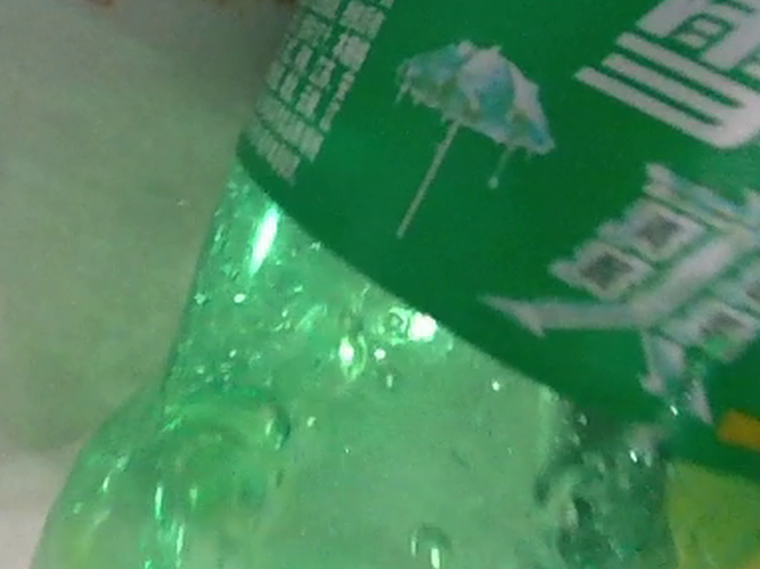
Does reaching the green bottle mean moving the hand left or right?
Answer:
right
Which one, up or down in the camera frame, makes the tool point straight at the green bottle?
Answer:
up
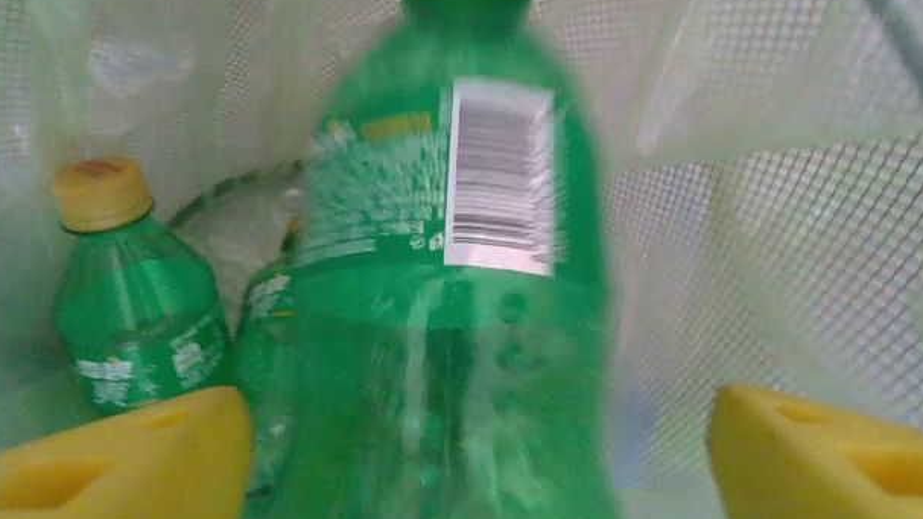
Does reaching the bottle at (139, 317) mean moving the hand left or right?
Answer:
left
